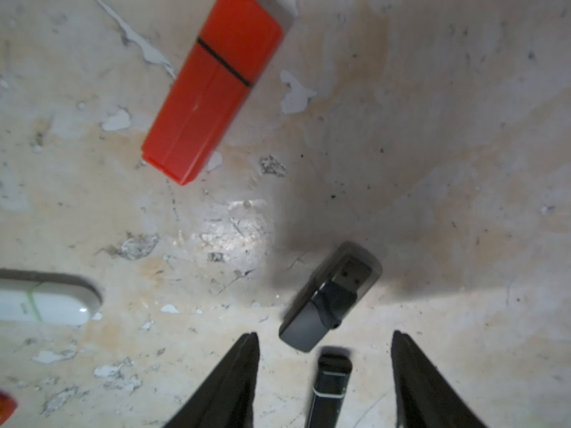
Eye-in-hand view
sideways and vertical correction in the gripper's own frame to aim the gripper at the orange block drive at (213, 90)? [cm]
3.0 centimeters left / 8.6 centimeters up.
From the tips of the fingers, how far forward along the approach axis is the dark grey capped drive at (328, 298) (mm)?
About 13 millimeters.
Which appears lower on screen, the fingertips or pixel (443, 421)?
Pixel (443, 421).
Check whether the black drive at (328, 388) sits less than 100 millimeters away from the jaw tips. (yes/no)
Yes.
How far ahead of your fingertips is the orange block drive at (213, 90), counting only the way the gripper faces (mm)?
About 13 millimeters.
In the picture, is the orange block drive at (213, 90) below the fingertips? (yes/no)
No.
